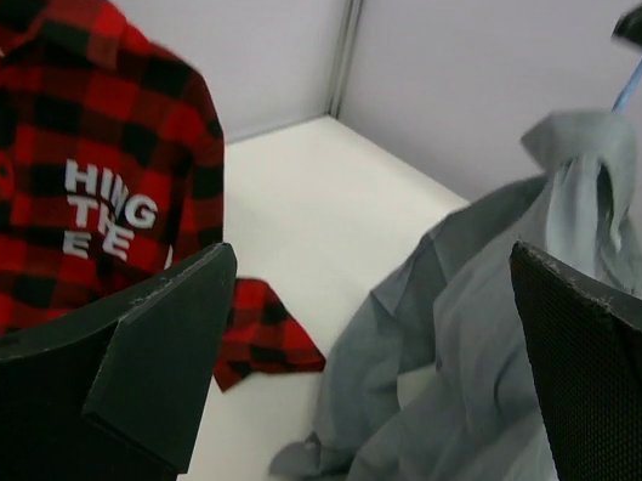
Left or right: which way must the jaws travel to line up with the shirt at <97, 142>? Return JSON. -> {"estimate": "left"}
